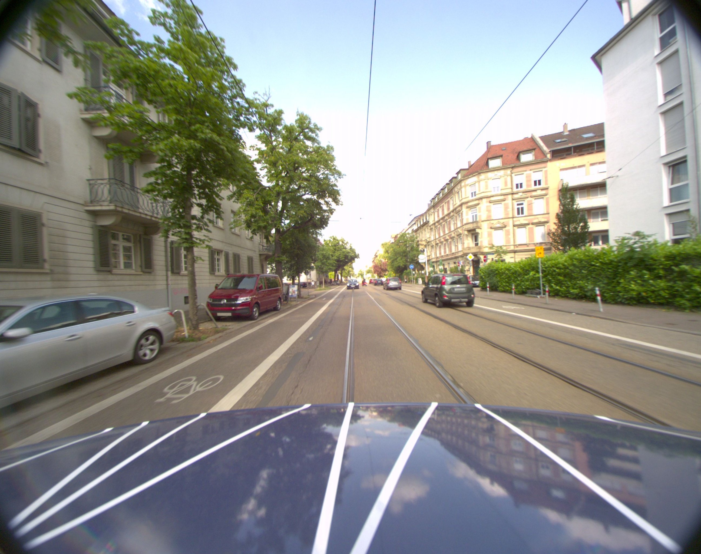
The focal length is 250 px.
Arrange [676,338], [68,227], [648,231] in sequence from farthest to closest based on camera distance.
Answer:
[648,231] > [68,227] > [676,338]

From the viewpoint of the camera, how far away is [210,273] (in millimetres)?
15560

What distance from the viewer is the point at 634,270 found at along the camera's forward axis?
9460mm

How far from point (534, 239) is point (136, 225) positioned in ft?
129

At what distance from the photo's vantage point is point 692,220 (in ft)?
39.3

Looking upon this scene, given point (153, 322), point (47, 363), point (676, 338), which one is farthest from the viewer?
point (676, 338)

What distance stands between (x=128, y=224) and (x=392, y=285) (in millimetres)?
21660

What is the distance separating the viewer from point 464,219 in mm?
36469

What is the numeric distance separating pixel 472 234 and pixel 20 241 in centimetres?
3983

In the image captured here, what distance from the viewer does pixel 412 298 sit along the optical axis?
57.9ft

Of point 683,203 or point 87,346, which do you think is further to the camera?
point 683,203

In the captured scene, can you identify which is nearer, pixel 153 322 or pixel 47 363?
pixel 47 363

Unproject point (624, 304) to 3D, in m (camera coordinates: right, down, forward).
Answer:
(10.81, 0.96, 9.76)

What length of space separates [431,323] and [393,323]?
52.7 inches

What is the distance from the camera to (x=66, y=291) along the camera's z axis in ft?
26.4

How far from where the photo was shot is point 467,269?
119ft

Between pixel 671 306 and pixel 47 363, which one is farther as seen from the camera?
pixel 671 306

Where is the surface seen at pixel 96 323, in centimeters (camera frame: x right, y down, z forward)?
(-494, 85, 476)

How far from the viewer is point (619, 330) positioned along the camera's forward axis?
7.06 metres

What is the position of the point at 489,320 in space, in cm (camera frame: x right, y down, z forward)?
(481, 143, 862)

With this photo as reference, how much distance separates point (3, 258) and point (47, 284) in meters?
1.12

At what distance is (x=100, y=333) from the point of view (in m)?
4.13

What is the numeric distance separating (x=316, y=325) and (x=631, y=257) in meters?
12.0
